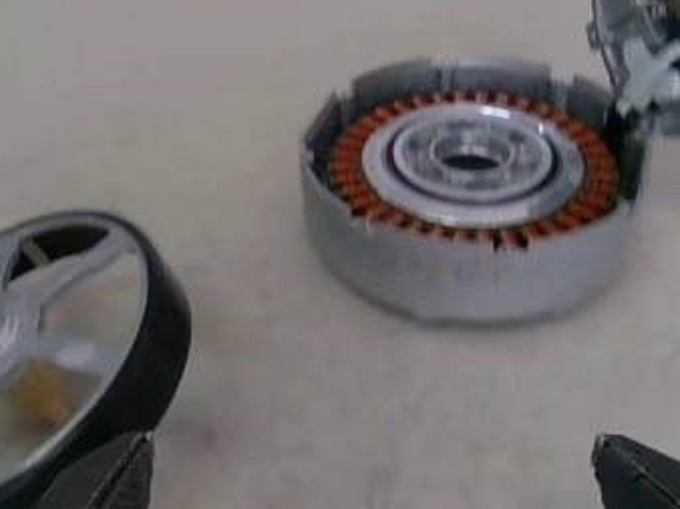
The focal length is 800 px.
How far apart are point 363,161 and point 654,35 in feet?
0.265

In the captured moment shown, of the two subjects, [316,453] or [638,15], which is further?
[638,15]

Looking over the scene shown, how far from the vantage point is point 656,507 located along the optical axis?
87 mm

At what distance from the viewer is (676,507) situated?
0.083 metres

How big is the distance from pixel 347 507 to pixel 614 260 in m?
0.092

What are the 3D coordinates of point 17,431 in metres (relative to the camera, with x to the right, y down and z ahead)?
(-0.075, 0.041, 0.175)

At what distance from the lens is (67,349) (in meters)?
0.154

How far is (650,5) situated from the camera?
0.714 feet

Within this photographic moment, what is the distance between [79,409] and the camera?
0.142 metres

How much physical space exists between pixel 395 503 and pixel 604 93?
0.133 meters

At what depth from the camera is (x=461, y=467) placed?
17.0 centimetres

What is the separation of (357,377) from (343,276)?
0.036 meters

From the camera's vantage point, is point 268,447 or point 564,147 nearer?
point 268,447

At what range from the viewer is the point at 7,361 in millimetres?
156

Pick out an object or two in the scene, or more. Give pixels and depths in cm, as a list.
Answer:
- rotor (7,381): 15.7 cm

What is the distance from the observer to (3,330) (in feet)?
0.527

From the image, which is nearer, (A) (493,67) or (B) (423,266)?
(B) (423,266)

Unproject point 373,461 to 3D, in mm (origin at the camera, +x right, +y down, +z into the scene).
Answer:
(7, 46, 172)
